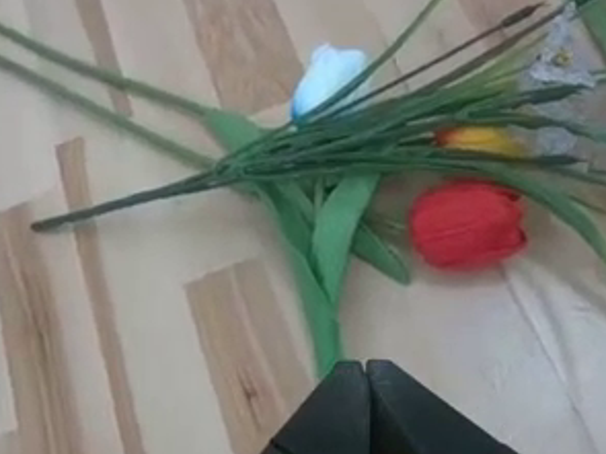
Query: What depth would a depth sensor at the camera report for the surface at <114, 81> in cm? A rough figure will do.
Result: 36 cm
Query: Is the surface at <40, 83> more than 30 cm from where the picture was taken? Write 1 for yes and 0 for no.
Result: 1
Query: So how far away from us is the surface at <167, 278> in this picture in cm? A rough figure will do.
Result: 31 cm
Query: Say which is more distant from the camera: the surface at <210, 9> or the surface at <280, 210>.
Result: The surface at <210, 9>
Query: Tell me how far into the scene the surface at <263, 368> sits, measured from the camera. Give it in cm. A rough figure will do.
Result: 28 cm
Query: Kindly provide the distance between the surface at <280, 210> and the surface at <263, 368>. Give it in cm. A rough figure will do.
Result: 7 cm
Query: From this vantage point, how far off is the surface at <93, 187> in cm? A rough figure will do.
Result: 33 cm
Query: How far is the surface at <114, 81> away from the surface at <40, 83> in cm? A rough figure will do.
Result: 4 cm
